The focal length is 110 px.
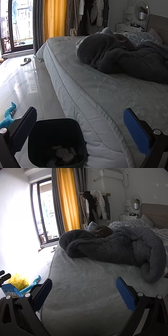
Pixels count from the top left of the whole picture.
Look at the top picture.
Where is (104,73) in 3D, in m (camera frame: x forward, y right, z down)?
(0.512, 0.100, -0.050)

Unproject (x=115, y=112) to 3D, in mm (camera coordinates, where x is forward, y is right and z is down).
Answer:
(303, 92, 85)

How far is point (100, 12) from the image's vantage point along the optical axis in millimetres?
1784

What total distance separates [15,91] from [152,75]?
47.68 inches

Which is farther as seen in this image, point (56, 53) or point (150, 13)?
point (150, 13)

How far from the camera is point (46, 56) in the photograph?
1003 millimetres

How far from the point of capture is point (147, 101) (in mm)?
341

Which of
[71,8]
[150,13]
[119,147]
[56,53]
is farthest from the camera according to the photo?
[150,13]

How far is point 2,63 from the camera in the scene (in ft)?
5.11

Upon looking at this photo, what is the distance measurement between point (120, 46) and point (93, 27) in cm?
190.6

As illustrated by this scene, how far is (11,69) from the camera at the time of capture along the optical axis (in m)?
1.39

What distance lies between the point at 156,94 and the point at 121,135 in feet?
0.88

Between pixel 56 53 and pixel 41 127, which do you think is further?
pixel 56 53

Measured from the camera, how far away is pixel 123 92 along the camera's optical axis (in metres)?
0.38

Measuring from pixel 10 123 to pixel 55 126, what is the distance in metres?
0.45

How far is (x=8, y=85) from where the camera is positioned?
1.06 metres

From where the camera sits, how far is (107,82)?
1.442 feet

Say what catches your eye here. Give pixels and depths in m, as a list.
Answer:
- blue toy (6, 117): 0.656 m
- large bed (106, 95): 0.370 m
- dark trash bin (57, 144): 0.568 m
- slipper (26, 61): 1.587 m
